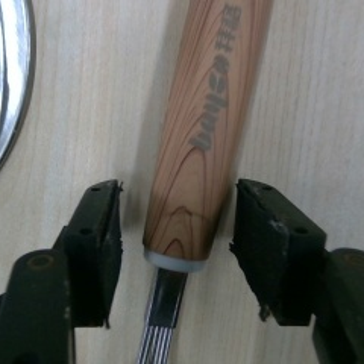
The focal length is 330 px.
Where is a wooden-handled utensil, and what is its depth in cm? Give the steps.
Pixel: (209, 128)
Opposite edges: (156, 169), (230, 187)
Apparent size = sqrt((230 - 156)^2 + (187 - 169)^2) = 76 px
True size ≈ 2.3 cm
Distance = focal length * true size / apparent size = 330 * 2.3 / 76 = 10.0 cm
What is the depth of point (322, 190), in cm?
11.1
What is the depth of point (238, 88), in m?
0.094
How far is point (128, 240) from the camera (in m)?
0.118
